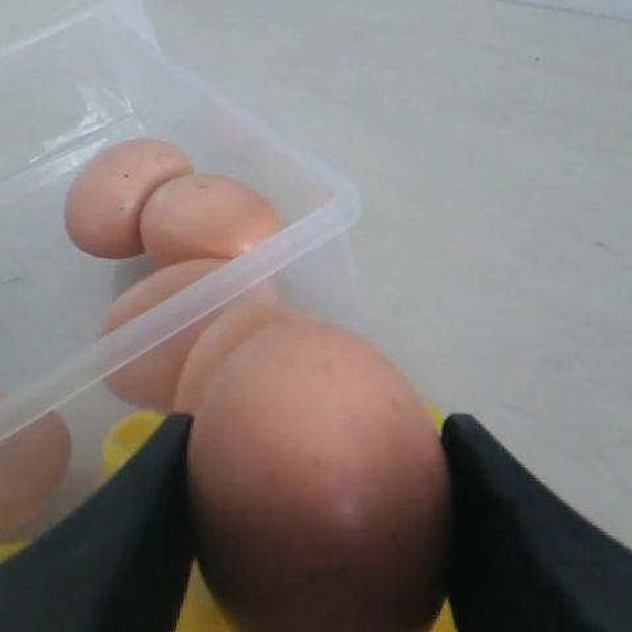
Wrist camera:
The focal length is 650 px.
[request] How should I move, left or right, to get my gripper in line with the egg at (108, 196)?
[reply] left
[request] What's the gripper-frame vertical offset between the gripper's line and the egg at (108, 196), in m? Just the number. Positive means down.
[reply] -0.017
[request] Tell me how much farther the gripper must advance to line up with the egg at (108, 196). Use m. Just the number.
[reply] 0.149
